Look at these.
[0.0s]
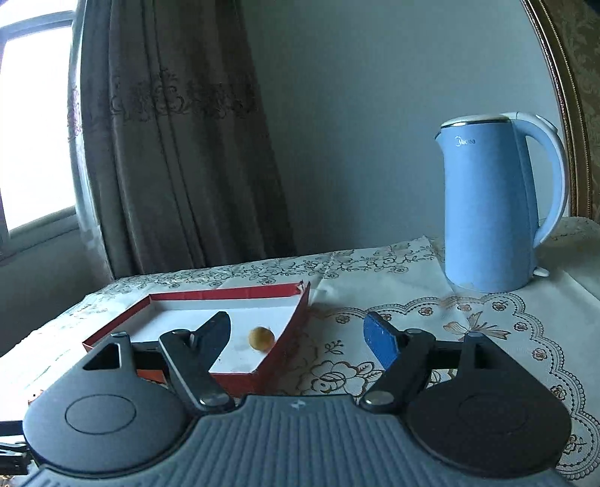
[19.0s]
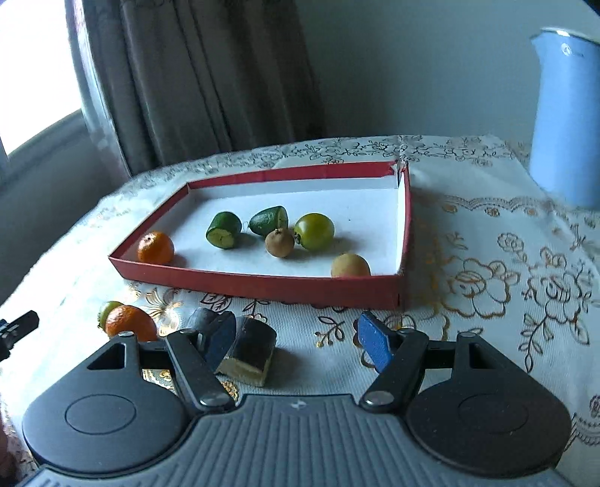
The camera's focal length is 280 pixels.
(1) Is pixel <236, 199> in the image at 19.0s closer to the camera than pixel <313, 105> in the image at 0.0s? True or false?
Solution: True.
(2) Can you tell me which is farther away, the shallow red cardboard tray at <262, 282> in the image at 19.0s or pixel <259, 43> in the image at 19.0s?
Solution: Pixel <259, 43> in the image at 19.0s.
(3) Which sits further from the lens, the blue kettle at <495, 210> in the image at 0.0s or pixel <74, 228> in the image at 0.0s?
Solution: Pixel <74, 228> in the image at 0.0s.
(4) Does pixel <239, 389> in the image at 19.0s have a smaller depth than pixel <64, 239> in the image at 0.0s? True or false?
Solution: True.
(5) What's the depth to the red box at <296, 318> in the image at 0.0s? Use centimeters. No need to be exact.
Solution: 33 cm.
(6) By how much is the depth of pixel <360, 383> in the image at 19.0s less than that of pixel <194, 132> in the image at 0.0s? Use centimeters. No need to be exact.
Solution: 82 cm.
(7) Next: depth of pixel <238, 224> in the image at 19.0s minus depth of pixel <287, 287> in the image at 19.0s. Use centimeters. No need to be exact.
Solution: 10 cm.
